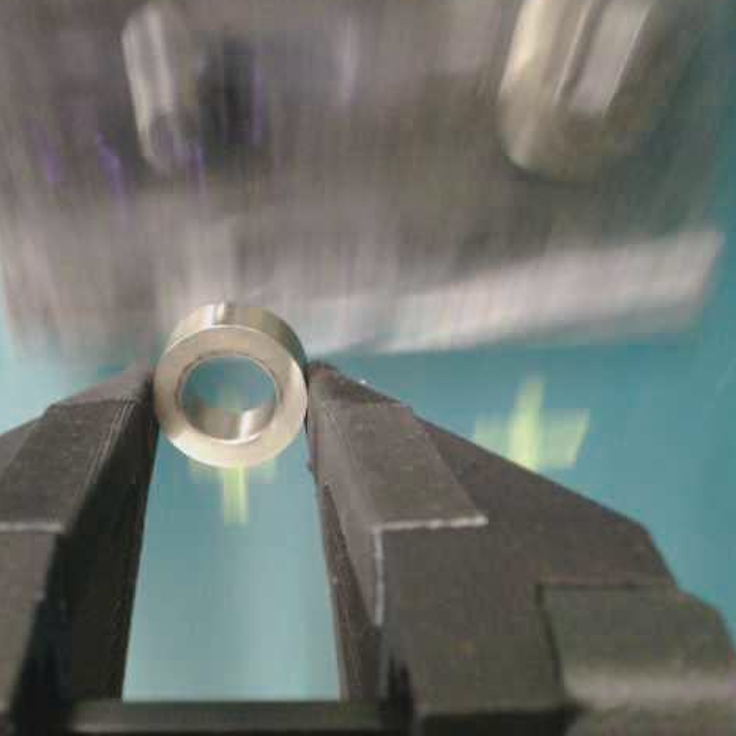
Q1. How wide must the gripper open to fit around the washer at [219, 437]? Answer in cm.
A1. Probably around 2.2 cm.

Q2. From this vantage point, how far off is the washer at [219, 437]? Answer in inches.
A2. Roughly 6.0 in.

